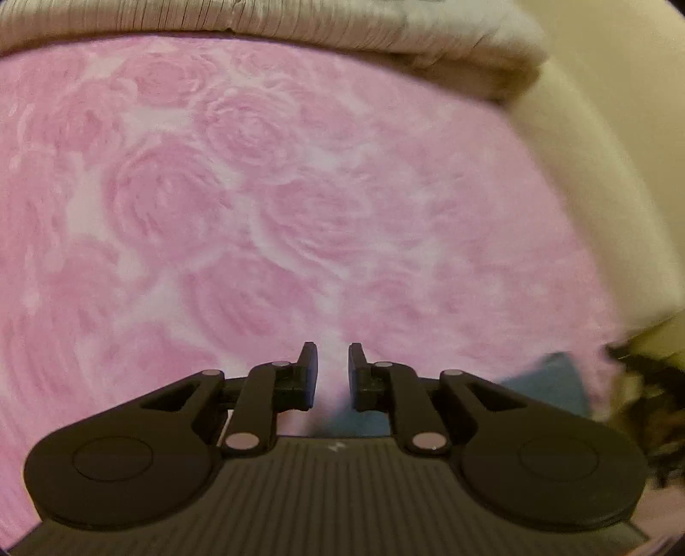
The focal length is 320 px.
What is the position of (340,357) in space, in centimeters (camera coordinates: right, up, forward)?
(0.2, -6.2, 23.8)

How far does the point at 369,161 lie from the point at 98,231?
0.290m

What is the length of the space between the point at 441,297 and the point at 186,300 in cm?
23.9

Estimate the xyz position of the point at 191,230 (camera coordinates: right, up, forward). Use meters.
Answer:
(-0.110, 0.035, 0.225)

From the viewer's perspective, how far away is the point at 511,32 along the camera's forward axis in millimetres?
505

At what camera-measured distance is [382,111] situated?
0.421m

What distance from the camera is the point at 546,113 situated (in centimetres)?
71.8

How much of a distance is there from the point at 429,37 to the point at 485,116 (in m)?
0.254

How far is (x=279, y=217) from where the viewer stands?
0.267 meters

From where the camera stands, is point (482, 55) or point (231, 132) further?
point (482, 55)

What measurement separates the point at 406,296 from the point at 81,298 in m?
0.271

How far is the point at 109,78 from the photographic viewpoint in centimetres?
22.9

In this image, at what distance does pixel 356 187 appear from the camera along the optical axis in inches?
12.84

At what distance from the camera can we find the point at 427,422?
0.068 metres

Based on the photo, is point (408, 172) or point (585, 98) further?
point (585, 98)

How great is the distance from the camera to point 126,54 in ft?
0.813

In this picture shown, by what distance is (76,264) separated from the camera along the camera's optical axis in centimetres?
16.9

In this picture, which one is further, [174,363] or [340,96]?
[340,96]

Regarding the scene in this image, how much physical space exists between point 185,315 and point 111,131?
189 mm

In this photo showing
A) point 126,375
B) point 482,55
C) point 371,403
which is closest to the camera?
point 371,403

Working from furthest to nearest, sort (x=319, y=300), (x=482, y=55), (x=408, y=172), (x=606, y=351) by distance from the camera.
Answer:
(x=482, y=55)
(x=606, y=351)
(x=408, y=172)
(x=319, y=300)

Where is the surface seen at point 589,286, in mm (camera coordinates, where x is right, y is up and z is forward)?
(563, -25, 551)

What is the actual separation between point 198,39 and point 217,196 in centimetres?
26.9
